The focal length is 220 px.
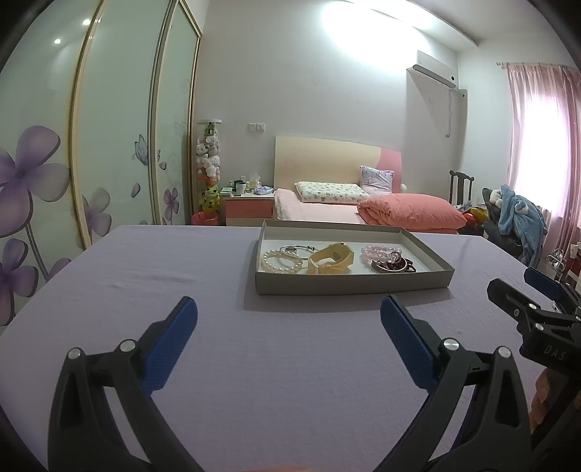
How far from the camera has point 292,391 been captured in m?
0.161

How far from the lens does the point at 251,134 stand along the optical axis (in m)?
2.079

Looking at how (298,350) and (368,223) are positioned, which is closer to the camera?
(298,350)

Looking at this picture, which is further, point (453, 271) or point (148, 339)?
point (453, 271)

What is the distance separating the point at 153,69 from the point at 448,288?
1.832 m

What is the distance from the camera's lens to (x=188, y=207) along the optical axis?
7.091 ft

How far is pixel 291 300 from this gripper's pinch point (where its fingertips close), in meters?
0.159

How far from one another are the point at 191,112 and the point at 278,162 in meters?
1.080

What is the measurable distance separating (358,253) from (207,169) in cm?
190.3

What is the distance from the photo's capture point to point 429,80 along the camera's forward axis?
1970 millimetres

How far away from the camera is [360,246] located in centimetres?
45.1

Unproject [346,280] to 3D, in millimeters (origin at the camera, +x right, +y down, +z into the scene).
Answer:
(74, 58, 285)

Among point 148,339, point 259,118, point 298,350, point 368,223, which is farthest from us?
point 259,118

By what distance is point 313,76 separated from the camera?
1907 mm

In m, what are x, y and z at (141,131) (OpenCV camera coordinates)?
(-0.939, -0.662, 1.061)

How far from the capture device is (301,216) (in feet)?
5.158

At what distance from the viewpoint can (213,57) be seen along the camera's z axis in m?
1.678

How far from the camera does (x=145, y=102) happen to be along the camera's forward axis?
1004mm

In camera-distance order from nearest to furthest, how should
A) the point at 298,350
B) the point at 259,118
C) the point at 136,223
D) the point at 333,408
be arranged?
the point at 333,408 < the point at 298,350 < the point at 136,223 < the point at 259,118

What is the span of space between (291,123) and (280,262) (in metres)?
2.096

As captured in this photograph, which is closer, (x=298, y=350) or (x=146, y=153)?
(x=298, y=350)

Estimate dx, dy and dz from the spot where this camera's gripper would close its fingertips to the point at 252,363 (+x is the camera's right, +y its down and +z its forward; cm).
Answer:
(-3.6, 8.6, 5.6)

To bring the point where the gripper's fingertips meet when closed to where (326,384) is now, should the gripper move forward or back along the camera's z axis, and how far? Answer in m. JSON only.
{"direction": "forward", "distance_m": 0.038}

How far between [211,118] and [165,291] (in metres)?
2.205

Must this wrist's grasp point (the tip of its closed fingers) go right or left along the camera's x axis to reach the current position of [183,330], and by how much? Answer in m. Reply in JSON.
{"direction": "left", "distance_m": 0.047}

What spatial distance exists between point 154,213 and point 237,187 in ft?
2.864

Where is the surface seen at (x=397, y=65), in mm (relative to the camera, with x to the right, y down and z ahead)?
(1320, -2095, 1885)
